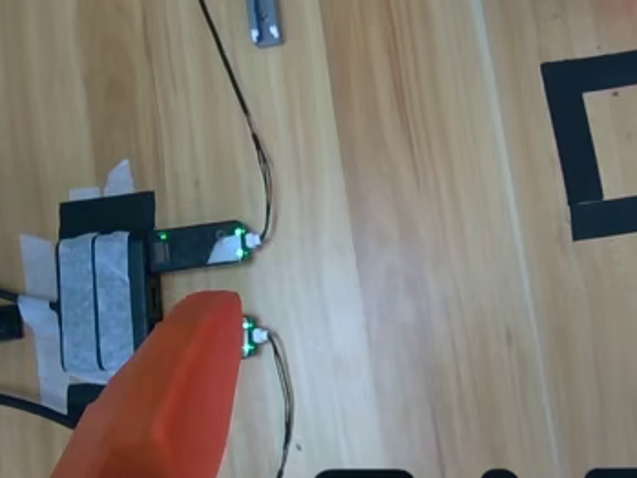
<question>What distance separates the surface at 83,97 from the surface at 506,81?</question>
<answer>About 9.6 inches.</answer>
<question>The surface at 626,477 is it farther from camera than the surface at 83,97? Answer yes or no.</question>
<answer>No.</answer>
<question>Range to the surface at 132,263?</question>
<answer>Somewhere near 15.8 inches.</answer>
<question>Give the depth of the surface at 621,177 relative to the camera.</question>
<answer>It's 14.8 inches away.</answer>
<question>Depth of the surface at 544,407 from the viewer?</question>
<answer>14.4 inches, roughly.</answer>
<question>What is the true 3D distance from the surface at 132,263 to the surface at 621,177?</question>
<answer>Straight line: 10.6 inches.</answer>
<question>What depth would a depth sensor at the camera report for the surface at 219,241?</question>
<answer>15.7 inches from the camera.</answer>
